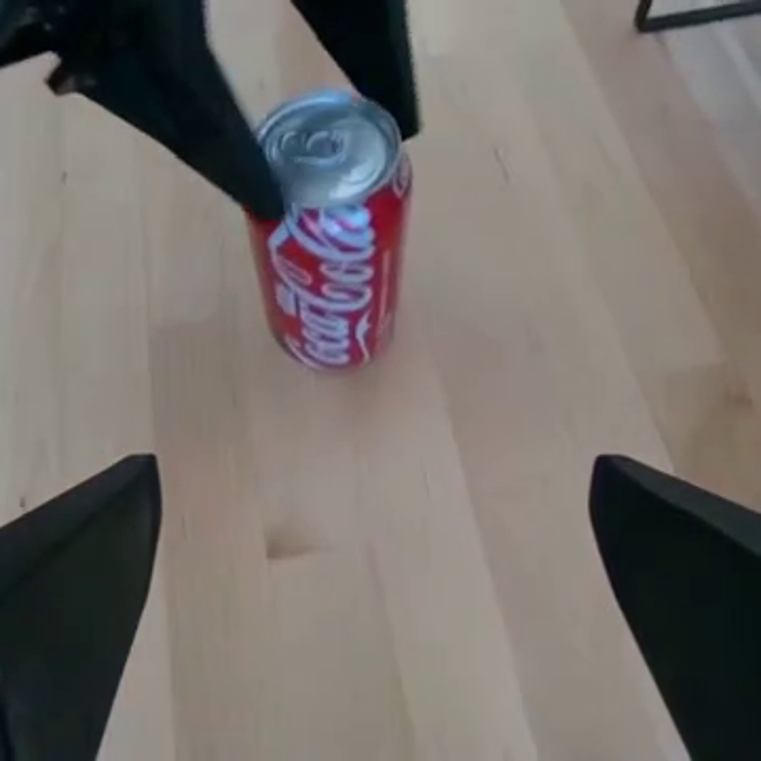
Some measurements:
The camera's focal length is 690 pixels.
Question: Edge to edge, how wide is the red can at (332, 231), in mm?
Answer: 55 mm

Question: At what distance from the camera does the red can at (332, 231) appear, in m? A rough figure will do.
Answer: 0.24 m

